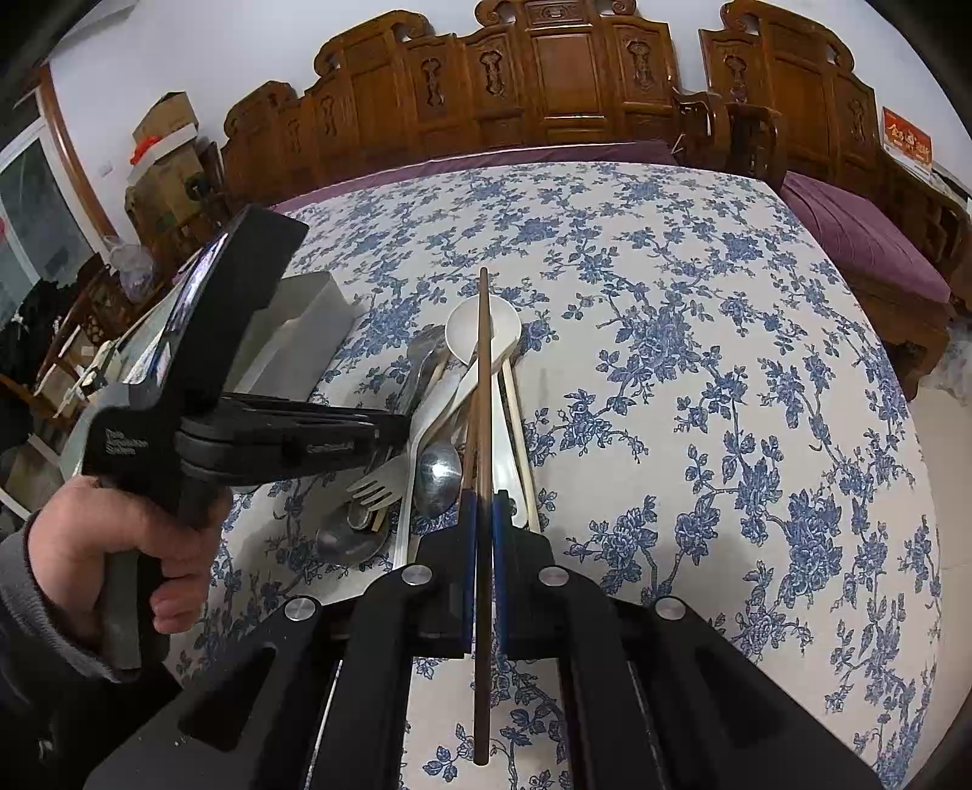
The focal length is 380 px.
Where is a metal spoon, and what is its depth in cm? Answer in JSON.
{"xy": [440, 467], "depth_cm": 21.7}
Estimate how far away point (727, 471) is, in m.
0.180
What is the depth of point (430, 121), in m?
1.029
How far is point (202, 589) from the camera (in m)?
0.121
